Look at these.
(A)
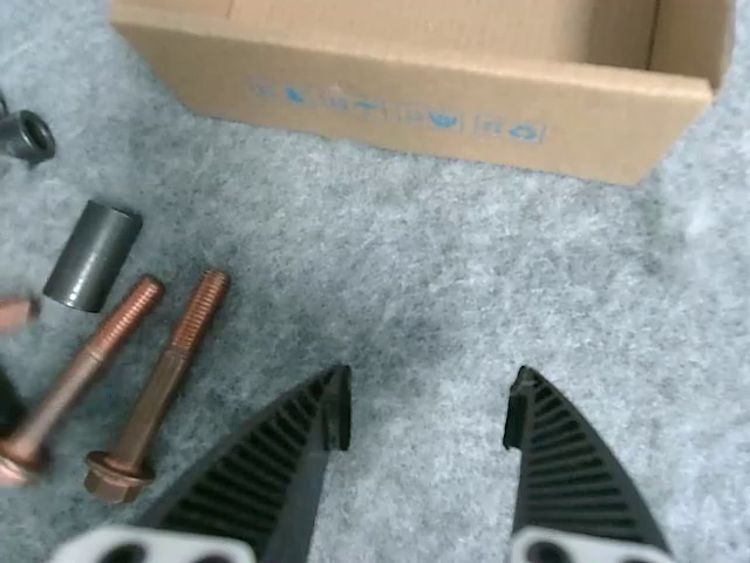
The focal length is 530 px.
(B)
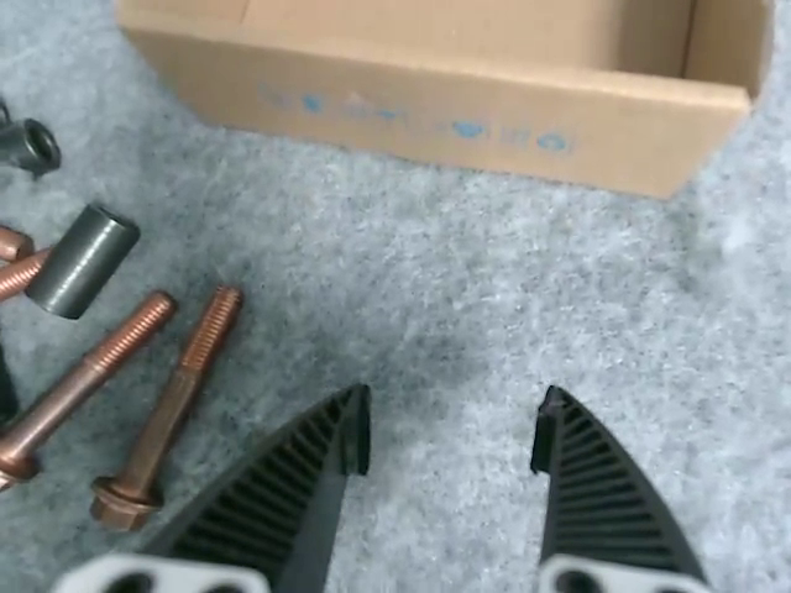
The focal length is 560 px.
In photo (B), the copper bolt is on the left.
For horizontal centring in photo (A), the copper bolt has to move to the right.
